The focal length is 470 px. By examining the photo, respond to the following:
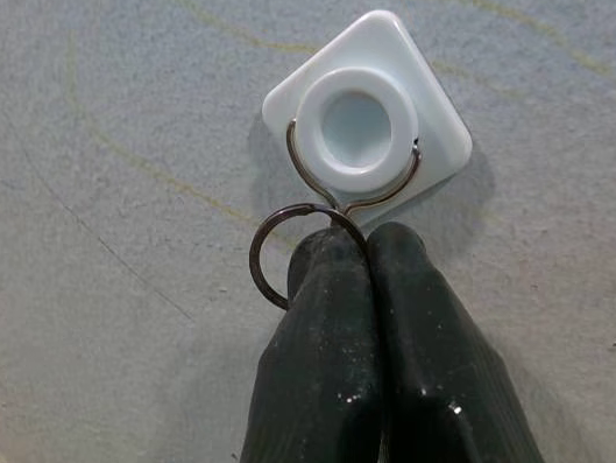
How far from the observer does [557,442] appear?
0.393ft

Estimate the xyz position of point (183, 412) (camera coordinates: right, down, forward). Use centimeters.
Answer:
(-4.5, 6.5, 16.9)

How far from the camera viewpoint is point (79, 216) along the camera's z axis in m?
0.160

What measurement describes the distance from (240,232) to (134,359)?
0.072 meters

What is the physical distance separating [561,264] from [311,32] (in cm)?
8.0

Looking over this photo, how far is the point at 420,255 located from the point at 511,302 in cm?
3.2

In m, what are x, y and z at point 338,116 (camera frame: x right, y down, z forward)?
(0.007, -0.027, 0.109)

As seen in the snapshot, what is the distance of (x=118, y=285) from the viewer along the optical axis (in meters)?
0.163

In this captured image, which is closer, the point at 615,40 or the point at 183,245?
the point at 615,40

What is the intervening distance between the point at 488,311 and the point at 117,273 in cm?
11.9

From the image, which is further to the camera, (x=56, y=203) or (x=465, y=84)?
(x=56, y=203)

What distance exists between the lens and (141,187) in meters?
0.146

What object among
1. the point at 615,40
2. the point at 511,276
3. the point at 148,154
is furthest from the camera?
the point at 148,154

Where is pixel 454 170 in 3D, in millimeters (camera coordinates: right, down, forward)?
(34, -14, 106)

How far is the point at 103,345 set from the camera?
175mm

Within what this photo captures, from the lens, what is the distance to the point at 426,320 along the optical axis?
6.7 cm

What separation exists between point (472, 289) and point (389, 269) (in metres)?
0.036

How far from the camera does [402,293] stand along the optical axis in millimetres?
79

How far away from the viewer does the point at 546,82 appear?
0.095 meters

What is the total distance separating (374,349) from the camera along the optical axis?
2.56 inches

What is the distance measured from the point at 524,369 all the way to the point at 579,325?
0.059 feet

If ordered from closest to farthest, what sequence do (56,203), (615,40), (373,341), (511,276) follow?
1. (373,341)
2. (615,40)
3. (511,276)
4. (56,203)

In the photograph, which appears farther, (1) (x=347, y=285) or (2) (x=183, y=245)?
(2) (x=183, y=245)
